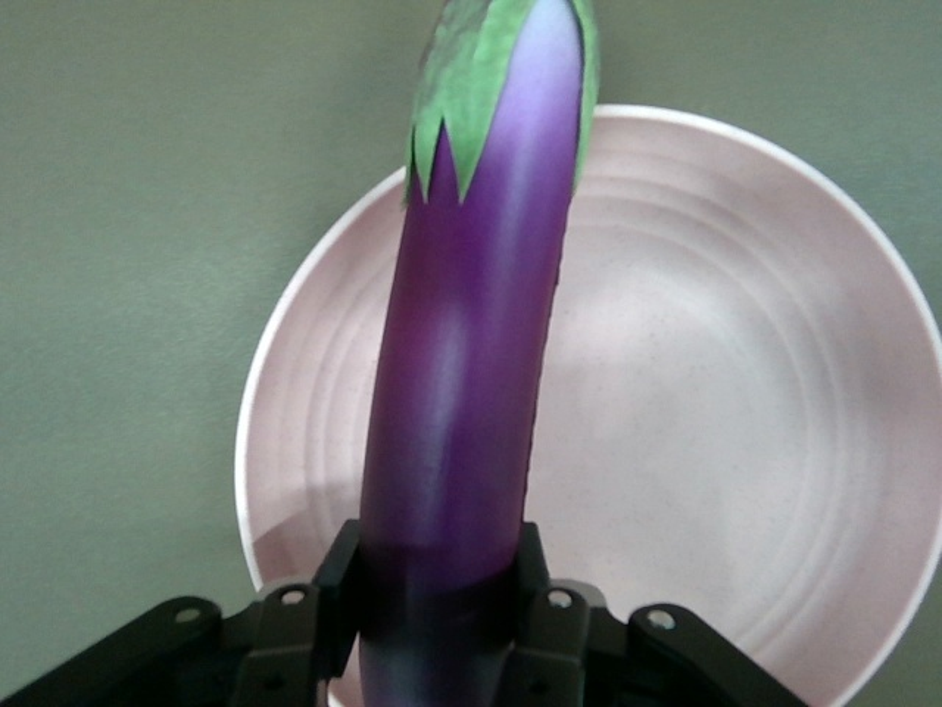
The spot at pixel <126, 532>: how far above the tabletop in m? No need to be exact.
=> 0.00
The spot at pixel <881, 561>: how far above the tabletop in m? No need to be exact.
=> 0.02
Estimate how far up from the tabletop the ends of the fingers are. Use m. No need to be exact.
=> 0.02
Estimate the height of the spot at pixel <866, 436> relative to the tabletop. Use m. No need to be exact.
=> 0.02
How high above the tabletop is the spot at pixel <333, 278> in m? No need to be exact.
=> 0.02
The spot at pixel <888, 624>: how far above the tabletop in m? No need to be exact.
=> 0.03
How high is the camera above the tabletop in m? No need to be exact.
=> 0.18
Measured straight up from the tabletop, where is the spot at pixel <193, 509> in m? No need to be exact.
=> 0.00
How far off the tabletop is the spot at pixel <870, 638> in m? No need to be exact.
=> 0.03
